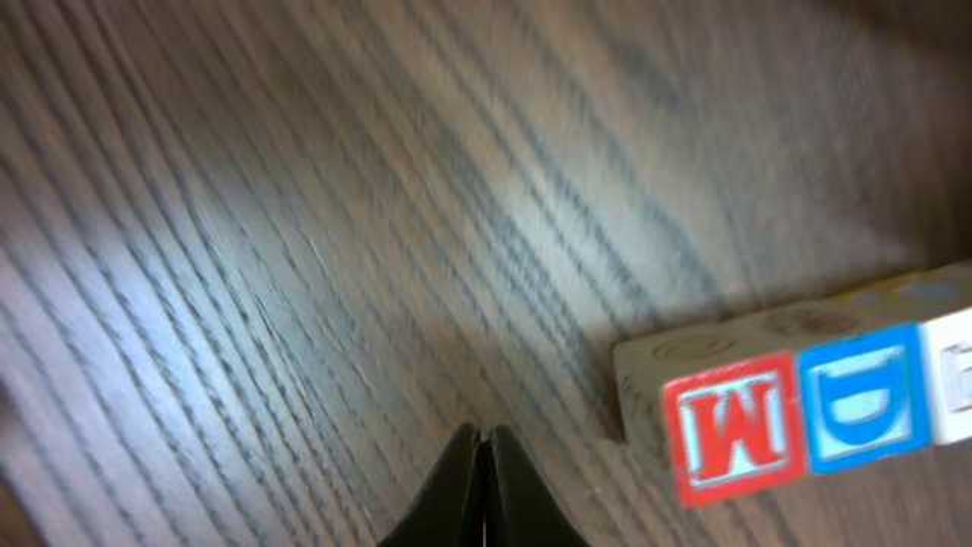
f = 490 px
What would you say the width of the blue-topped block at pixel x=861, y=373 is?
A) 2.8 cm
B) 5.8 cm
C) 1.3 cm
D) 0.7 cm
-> A
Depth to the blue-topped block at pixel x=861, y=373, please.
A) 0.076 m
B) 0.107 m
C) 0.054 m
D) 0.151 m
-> B
